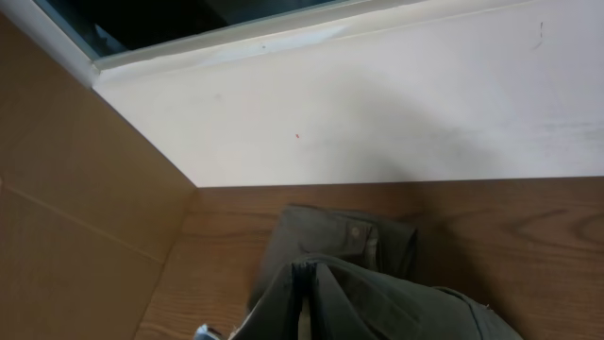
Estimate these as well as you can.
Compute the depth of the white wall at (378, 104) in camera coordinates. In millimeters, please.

500

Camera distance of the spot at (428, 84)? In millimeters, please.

451

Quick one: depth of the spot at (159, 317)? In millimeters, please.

642

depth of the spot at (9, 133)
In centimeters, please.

47.0

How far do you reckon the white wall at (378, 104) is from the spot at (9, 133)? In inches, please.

22.9

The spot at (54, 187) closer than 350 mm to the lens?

no

